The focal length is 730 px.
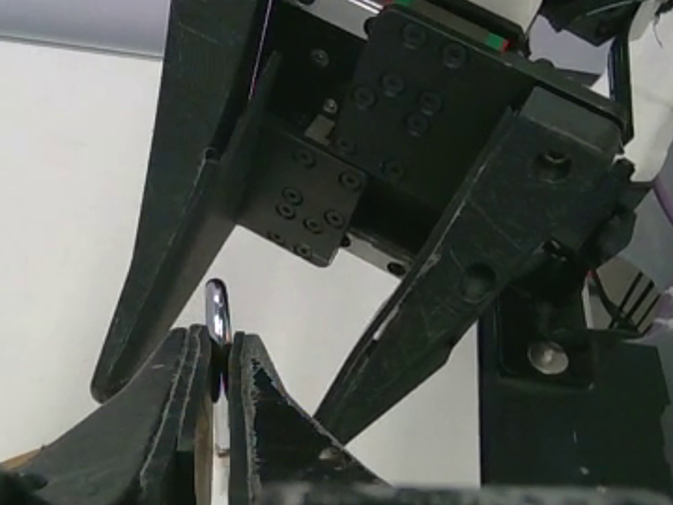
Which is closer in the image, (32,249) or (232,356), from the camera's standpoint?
(232,356)

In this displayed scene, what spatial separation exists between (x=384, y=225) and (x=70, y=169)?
0.507 meters

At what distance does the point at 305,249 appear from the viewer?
0.238m

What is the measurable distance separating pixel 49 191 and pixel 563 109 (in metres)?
0.560

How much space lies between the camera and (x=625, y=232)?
0.530 meters

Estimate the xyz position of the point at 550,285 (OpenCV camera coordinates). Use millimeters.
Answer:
(164, 25, 590)

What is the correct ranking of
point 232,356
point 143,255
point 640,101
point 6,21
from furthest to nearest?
point 6,21, point 640,101, point 143,255, point 232,356

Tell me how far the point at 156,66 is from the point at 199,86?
25.08 inches

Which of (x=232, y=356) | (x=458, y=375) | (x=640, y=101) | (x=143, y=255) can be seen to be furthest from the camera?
(x=458, y=375)

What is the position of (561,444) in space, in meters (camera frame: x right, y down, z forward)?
(0.158, 0.136, 0.540)

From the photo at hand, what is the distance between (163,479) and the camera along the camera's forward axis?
75 mm

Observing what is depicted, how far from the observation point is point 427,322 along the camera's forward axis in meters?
0.182

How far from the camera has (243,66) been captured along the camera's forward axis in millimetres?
176

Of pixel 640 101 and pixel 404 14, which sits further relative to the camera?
pixel 640 101

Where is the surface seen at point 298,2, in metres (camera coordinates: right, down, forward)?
(-0.009, -0.060, 0.176)

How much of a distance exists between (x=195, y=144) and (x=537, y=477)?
0.422 m

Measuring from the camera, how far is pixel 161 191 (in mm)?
184

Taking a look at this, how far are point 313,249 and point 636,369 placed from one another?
0.437 metres

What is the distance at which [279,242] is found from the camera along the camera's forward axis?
0.241 m

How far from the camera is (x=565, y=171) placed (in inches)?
6.51

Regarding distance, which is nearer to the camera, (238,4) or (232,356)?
(232,356)

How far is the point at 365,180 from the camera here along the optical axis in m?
0.210
